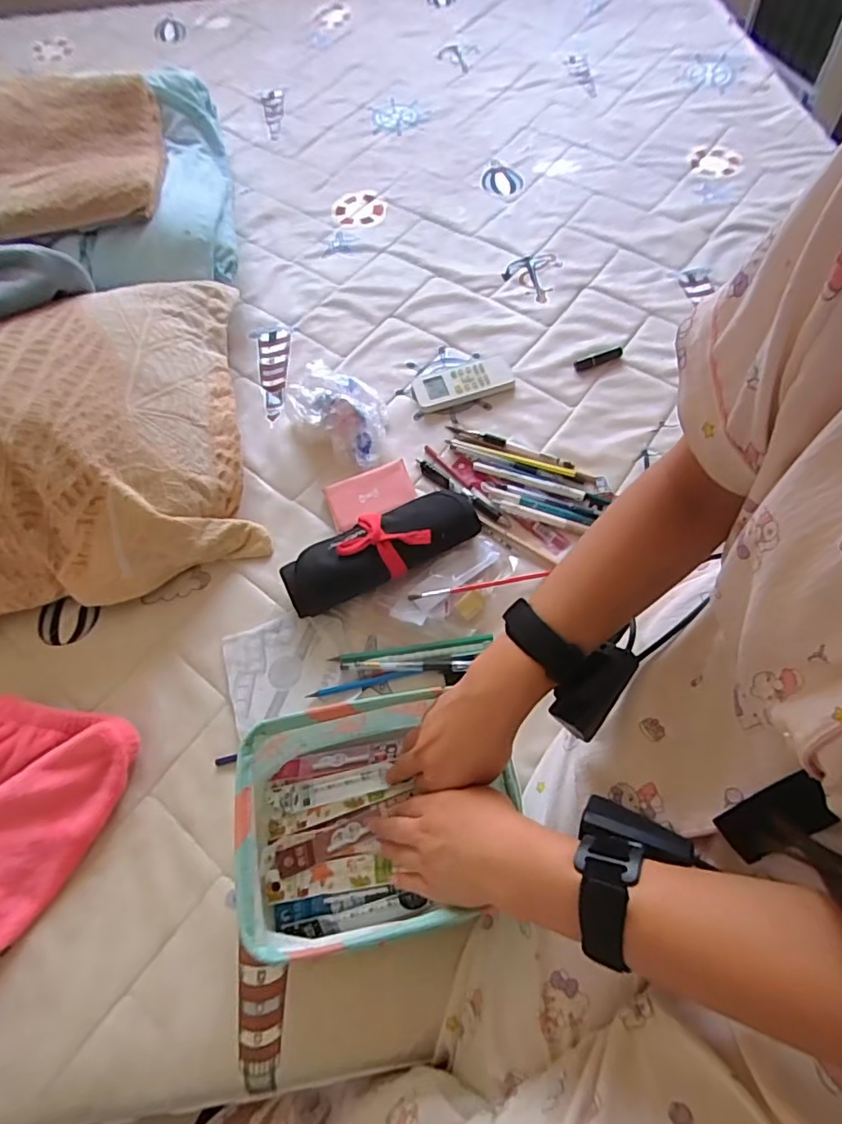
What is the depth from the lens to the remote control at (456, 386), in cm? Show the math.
Opposite edges: (413, 399), (510, 368)
Real size across the view: about 13.3 cm
Size in pixels = sqrt((510 - 413)^2 + (399 - 368)^2) = 102 px
Focal length: about 570 px
Distance from the camera = focal length * real size / size in pixels = 570 * 13.3 / 102 = 74.3 cm
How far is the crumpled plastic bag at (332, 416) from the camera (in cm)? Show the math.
Opposite edges: (288, 387), (382, 455)
Real size across the view: about 14.5 cm
Size in pixels = sqrt((382 - 288)^2 + (455 - 387)^2) = 116 px
Distance from the camera = focal length * real size / size in pixels = 570 * 14.5 / 116 = 71.2 cm
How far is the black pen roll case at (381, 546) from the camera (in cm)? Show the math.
Opposite edges: (287, 591), (472, 503)
Real size across the view: about 22.2 cm
Size in pixels = sqrt((472 - 287)^2 + (591 - 503)^2) = 205 px
Distance from the camera = focal length * real size / size in pixels = 570 * 22.2 / 205 = 61.7 cm
